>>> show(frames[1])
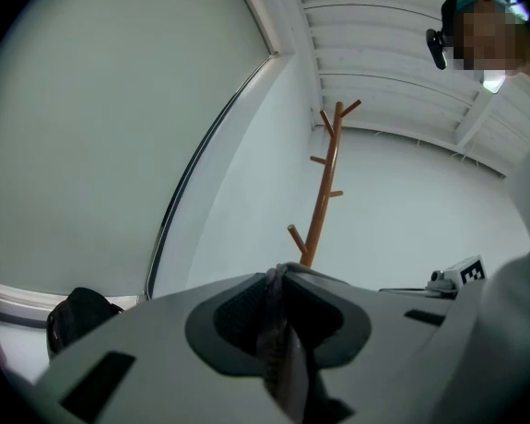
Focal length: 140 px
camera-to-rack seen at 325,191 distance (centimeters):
35.1
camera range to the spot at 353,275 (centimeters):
96.9
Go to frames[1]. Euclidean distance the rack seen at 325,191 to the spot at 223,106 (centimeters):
68.8
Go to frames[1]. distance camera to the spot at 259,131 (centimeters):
63.5
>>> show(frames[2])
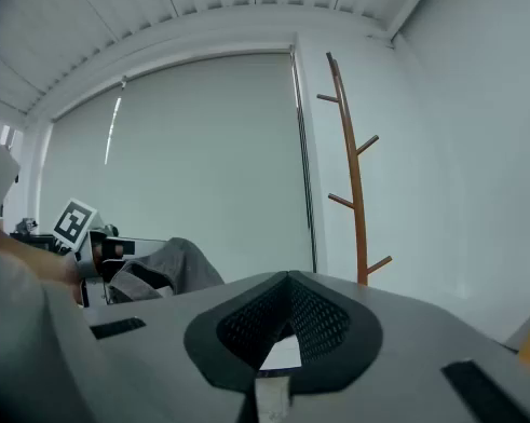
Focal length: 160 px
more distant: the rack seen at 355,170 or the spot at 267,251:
spot at 267,251
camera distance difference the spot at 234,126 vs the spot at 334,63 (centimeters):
65.2
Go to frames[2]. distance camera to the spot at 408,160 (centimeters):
75.4
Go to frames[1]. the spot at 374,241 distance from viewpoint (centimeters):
97.0
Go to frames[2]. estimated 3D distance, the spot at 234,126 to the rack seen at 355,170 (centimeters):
91.1
